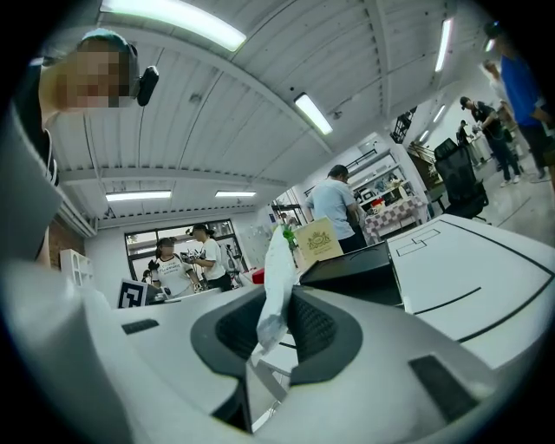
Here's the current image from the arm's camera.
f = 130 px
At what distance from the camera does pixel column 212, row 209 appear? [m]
Roughly 4.441 m from the viewpoint.
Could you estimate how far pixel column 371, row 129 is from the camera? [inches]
Roughly 104.6 in from the viewpoint.
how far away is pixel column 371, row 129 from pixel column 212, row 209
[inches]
The distance is about 219.7 in.
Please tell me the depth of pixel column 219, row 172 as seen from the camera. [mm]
I'd say 2767 mm.
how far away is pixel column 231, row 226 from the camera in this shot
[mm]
About 4869 mm from the camera.
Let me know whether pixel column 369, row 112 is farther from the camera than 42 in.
Yes
